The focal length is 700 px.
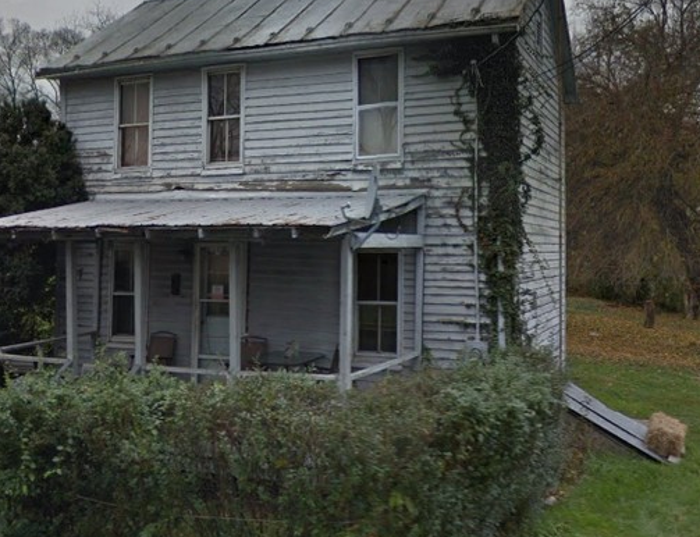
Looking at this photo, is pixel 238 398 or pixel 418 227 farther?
pixel 418 227

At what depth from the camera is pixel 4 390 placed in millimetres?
4578

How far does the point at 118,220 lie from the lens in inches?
347

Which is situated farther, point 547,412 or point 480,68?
point 480,68

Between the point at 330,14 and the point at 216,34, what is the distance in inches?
74.6

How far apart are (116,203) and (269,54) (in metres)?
3.38

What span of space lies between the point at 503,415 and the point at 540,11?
859 centimetres

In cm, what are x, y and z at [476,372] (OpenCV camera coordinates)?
(99, 82, 570)

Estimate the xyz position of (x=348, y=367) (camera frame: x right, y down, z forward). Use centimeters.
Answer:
(-3, 109, 775)

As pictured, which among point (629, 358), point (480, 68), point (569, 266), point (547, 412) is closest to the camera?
point (547, 412)

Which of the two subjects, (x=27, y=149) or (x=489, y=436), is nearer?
(x=489, y=436)

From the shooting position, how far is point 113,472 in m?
4.40

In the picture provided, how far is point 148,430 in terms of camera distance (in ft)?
14.1

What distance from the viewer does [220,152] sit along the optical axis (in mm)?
10893

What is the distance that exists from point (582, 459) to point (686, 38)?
14461mm

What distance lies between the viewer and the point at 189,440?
429cm

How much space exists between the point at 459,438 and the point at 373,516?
2.50 feet

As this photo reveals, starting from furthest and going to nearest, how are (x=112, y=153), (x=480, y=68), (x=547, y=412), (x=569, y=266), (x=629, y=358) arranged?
1. (x=569, y=266)
2. (x=629, y=358)
3. (x=112, y=153)
4. (x=480, y=68)
5. (x=547, y=412)

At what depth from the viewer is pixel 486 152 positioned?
31.5 feet

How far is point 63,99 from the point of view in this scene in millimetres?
11847

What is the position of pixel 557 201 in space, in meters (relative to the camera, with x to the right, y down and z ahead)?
(3.76, -1.24, 13.22)

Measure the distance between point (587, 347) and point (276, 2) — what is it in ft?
44.4

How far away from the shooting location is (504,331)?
973 centimetres
